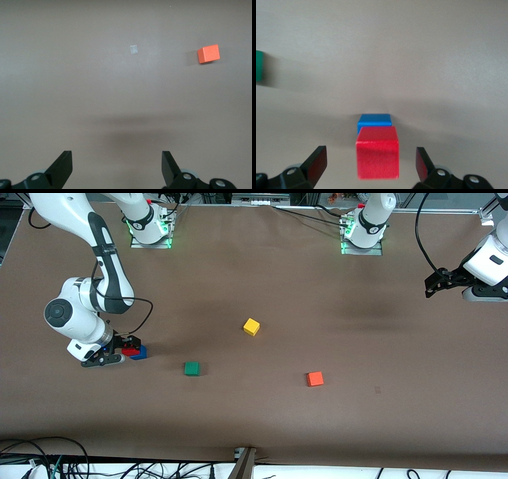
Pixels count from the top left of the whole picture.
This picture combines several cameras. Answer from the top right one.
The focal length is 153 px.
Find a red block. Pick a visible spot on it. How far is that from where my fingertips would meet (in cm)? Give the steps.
Where the fingertips would meet: pixel (373, 150), depth ≈ 16.4 cm
Red block: pixel (378, 157), depth ≈ 17.3 cm
Ahead = object depth − fingertip depth = 17.3 − 16.4 = 0.9 cm
Right of the fingertips ≈ 0.5 cm
Down from the fingertips ≈ 1.2 cm
Straight-line distance = √(ahead² + right² + down²) = √(0.9² + 0.5² + 1.2²) = 1.6 cm
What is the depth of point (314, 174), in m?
0.121
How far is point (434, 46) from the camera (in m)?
0.253
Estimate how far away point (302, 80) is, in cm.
25.8
